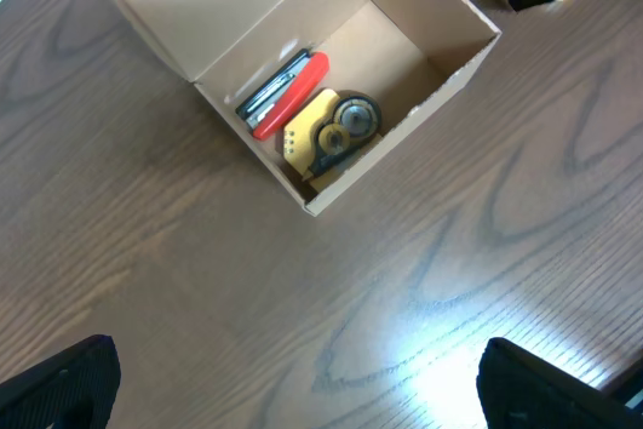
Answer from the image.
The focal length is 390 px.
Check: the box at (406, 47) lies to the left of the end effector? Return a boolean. false
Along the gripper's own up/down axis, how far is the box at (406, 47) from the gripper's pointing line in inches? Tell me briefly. Moving 2.1 inches up aligns it.
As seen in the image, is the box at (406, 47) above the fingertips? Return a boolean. True.
